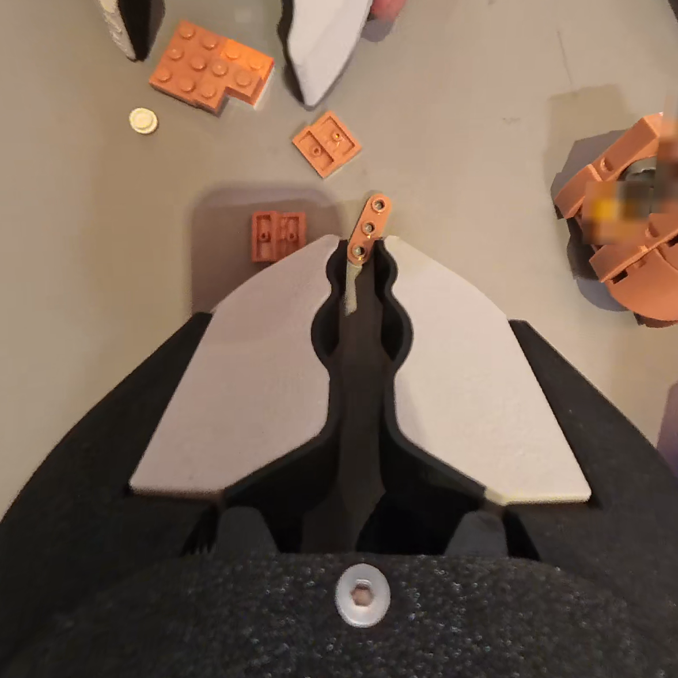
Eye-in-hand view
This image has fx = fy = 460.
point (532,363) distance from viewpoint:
3.4 in.
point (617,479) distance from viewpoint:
2.7 in.
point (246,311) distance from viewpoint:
3.9 in.
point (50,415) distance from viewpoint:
5.8 in.
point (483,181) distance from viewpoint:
5.8 in.
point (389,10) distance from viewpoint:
5.0 in.
